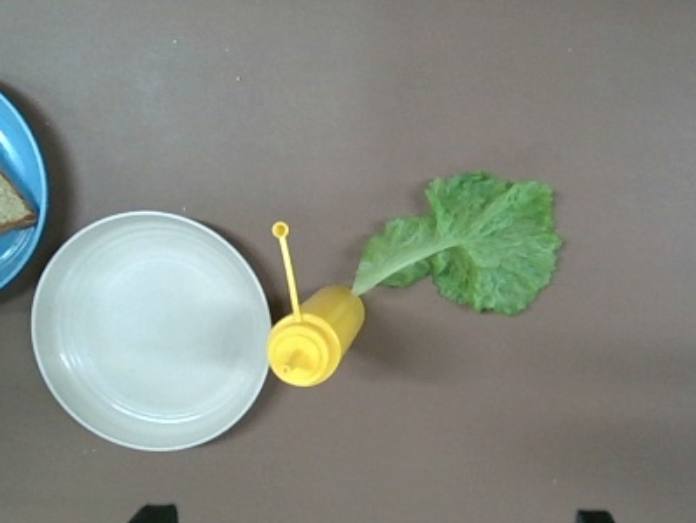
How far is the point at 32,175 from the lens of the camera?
0.580m

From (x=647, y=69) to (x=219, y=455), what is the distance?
483mm

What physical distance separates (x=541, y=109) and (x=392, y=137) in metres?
0.122

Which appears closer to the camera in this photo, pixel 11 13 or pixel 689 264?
pixel 689 264

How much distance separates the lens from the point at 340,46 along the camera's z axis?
0.551 meters

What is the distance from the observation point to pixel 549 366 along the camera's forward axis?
1.818 ft

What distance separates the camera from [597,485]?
0.558 metres

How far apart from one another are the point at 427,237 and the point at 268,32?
0.683 feet

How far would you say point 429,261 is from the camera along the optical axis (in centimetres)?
55.0

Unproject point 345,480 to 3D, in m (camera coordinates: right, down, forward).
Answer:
(-0.001, 0.190, 0.588)

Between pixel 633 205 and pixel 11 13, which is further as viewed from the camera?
pixel 11 13

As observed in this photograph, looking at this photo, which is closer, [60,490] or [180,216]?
[180,216]

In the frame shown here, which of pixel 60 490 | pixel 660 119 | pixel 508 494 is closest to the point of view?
pixel 660 119

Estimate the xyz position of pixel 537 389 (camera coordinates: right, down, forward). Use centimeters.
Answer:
(16.1, 10.8, 55.7)

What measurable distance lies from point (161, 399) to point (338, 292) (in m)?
0.186

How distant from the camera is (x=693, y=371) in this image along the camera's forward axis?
538 millimetres

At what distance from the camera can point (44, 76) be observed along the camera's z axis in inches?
23.07

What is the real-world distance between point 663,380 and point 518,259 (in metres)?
0.164

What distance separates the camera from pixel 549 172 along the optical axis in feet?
1.768

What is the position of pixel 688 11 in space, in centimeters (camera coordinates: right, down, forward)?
(26.9, -19.9, 51.1)

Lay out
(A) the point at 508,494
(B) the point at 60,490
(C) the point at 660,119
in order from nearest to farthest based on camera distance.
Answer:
(C) the point at 660,119
(A) the point at 508,494
(B) the point at 60,490

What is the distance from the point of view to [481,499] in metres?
0.573

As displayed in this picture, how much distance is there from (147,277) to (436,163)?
25.7cm
